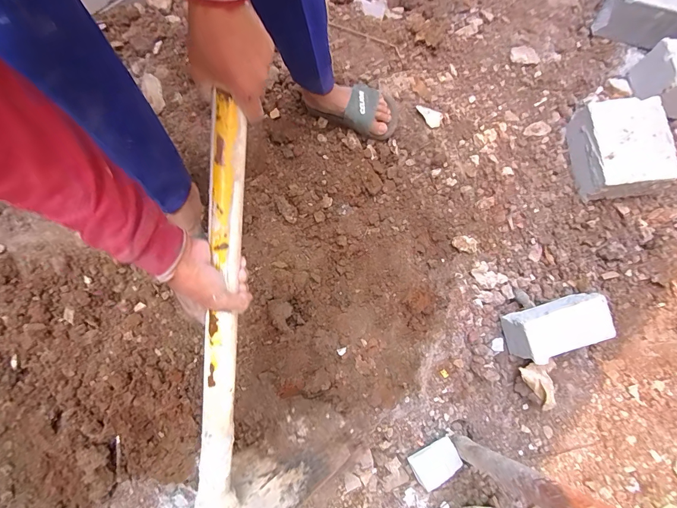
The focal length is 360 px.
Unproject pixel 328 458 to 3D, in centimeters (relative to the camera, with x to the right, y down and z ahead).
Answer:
(-1.7, 35.6, 59.6)

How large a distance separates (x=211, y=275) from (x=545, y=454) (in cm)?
83.5

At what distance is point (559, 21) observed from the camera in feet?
3.38

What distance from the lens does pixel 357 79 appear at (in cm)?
101.4

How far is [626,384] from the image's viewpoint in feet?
2.75

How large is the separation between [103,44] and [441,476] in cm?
97.7

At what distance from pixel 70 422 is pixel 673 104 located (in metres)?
1.55

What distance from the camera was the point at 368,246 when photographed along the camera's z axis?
871 mm

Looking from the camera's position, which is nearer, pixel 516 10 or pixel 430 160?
pixel 430 160

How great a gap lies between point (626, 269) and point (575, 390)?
1.020ft

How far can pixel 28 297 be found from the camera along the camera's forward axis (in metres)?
0.88

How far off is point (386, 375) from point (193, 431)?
0.42 meters

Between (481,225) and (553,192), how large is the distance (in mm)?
192

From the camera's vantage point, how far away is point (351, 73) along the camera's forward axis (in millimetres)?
1022

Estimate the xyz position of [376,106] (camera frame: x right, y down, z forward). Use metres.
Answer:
(0.095, -0.362, 0.900)

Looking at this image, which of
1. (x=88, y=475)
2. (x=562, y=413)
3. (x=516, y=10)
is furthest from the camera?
(x=516, y=10)

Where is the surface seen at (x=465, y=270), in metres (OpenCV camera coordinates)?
(0.304, 0.042, 0.849)

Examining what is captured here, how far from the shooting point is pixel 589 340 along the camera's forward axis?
0.76 metres

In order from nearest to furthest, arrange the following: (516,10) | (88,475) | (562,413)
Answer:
(88,475) → (562,413) → (516,10)

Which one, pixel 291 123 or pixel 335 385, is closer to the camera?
pixel 335 385

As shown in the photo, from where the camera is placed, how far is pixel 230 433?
50.4 cm

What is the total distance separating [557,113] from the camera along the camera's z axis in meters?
0.91
